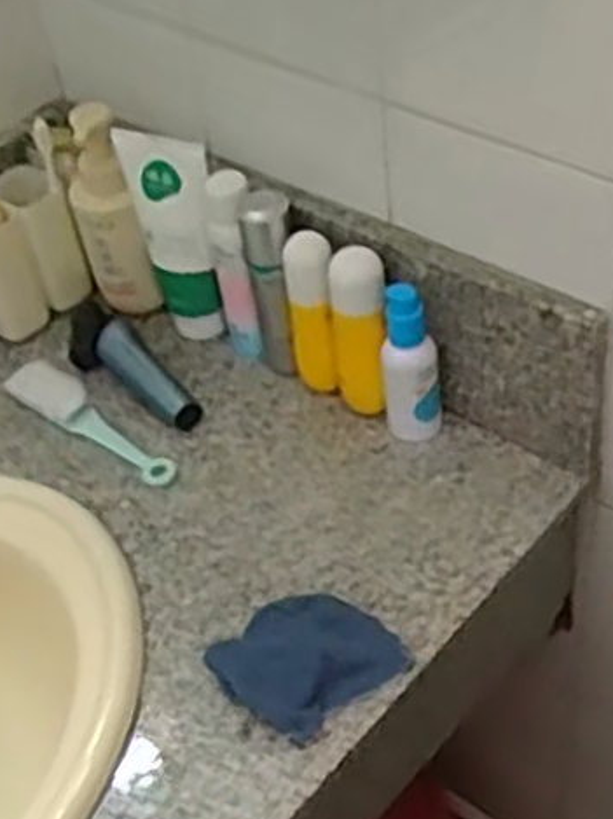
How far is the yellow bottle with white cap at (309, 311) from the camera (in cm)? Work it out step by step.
Edges: (306, 229), (314, 392)
Actual span ≈ 13.6 cm
Span in the image = √((314 − 306)² + (392 − 229)²) = 163 px
Focal length ≈ 1190 px
Depth = focal length × actual span ÷ span in the image = 1190 × 13.6 ÷ 163 = 99.3 cm
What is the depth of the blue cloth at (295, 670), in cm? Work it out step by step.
Edges: (242, 707), (369, 613)
Actual span ≈ 11.1 cm
Span in the image = √((369 − 242)² + (707 − 613)²) = 158 px
Depth = focal length × actual span ÷ span in the image = 1190 × 11.1 ÷ 158 = 83.6 cm
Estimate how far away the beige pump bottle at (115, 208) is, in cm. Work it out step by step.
Edges: (76, 105), (134, 316)
Actual span ≈ 19.7 cm
Span in the image = √((134 − 76)² + (316 − 105)²) = 219 px
Depth = focal length × actual span ÷ span in the image = 1190 × 19.7 ÷ 219 = 107.0 cm
